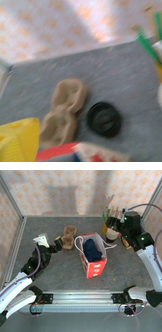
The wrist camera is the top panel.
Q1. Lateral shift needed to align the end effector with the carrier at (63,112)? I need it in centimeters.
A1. Left by 12.6 cm

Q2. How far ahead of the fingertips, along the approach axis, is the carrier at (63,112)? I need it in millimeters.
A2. 301 mm

